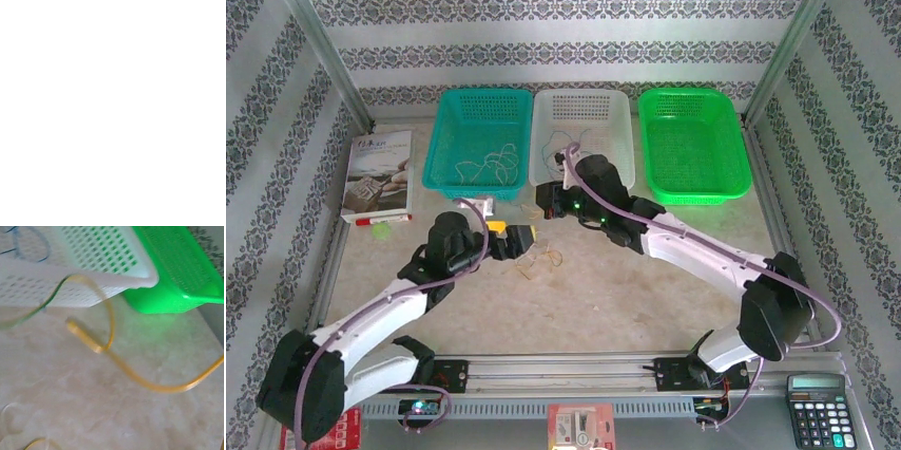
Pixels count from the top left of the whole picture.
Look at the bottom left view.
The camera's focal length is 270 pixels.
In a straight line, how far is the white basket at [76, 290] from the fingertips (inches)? 9.4
